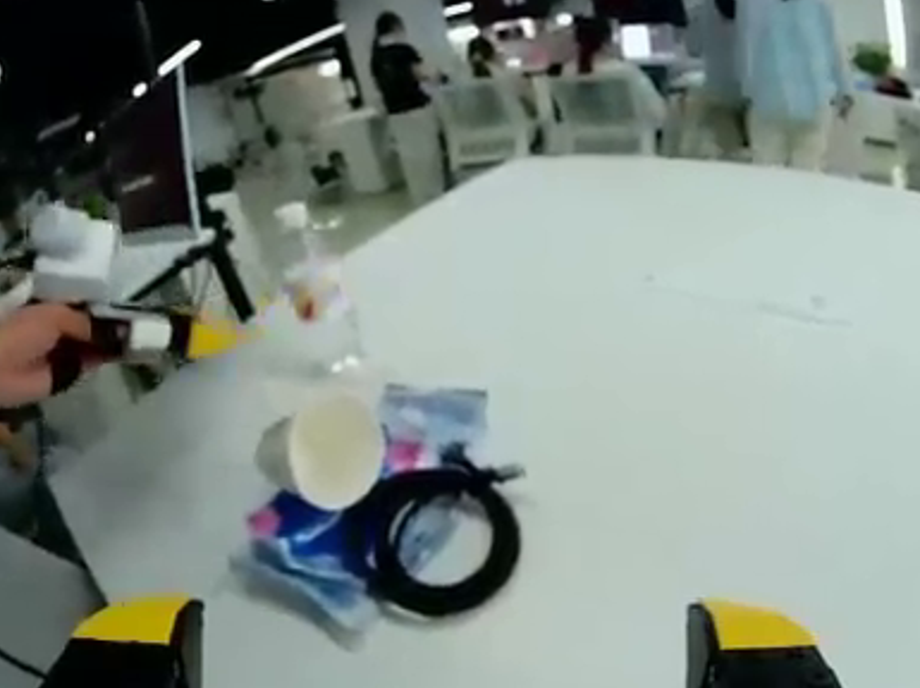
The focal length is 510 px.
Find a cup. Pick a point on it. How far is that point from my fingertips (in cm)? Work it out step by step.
Where the fingertips would meet: at (471, 574), depth: about 12.8 cm
Cup: at (321, 452), depth: about 30.2 cm
Ahead = object depth - fingertip depth = 30.2 - 12.8 = 17.4 cm
Right of the fingertips: about -7.7 cm
Down from the fingertips: about -0.3 cm
Distance = sqrt(ahead^2 + right^2 + down^2) = sqrt(17.4^2 + (-7.7)^2 + (-0.3)^2) = 19.0 cm
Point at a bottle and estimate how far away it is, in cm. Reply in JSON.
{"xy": [309, 271], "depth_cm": 46.8}
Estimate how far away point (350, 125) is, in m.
3.727
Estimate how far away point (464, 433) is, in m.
0.388
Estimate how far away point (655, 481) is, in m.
0.315
